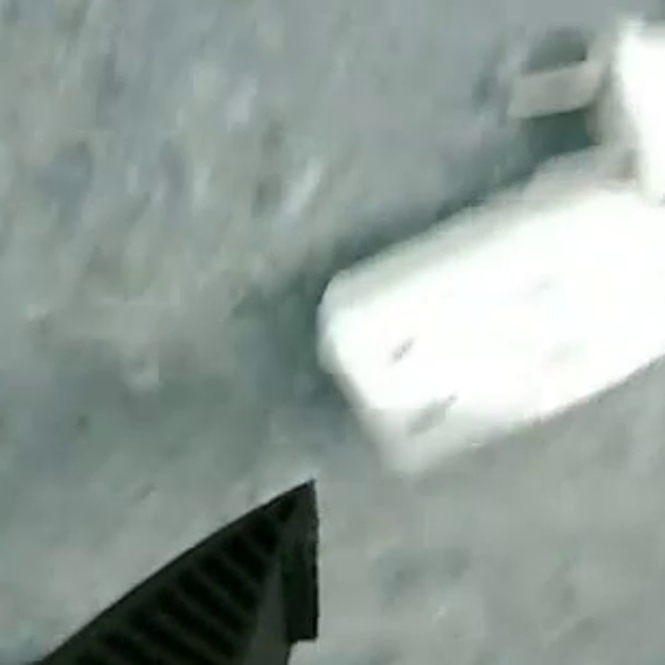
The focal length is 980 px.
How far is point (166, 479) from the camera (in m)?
0.175
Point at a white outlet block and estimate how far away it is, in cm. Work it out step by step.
Location: (537, 298)
Endpoints: (470, 210), (571, 405)
Apparent size = √((571 - 470)² + (405 - 210)²) = 220 px
Real size ≈ 3.5 cm
Depth = focal length × real size / apparent size = 980 × 3.5 / 220 = 15.6 cm
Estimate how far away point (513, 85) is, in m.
0.146
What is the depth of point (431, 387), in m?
0.156
